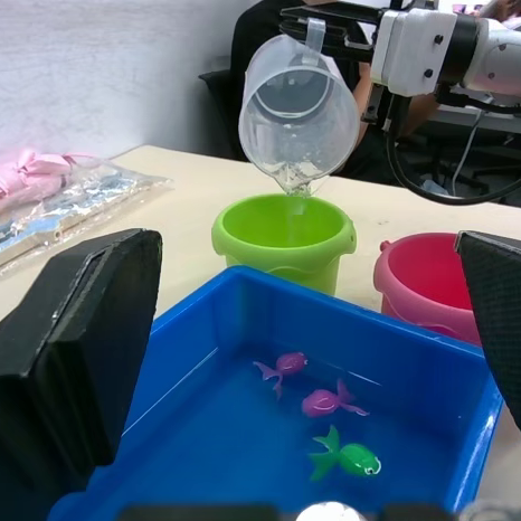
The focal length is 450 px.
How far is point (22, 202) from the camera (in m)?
0.557
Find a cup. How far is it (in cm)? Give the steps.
Position in the image: (294, 237)
Endpoints: (218, 216), (348, 253)
Apparent size = √((348 - 218)² + (253 - 216)²) = 135 px
Actual size ≈ 11.0 cm
Depth = focal length × actual size / apparent size = 450 × 11.0 / 135 = 36.7 cm
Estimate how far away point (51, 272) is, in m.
0.067
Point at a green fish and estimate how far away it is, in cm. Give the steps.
Position in the image: (358, 461)
Endpoints: (310, 454), (368, 449)
Apparent size = √((368 - 310)² + (454 - 449)²) = 58 px
Actual size ≈ 3.3 cm
Depth = focal length × actual size / apparent size = 450 × 3.3 / 58 = 25.6 cm
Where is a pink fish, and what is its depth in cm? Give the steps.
Position in the image: (289, 363)
Endpoints: (264, 381), (297, 352)
Apparent size = √((297 - 264)² + (381 - 352)²) = 44 px
Actual size ≈ 3.2 cm
Depth = focal length × actual size / apparent size = 450 × 3.2 / 44 = 32.7 cm
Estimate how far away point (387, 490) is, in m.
0.236
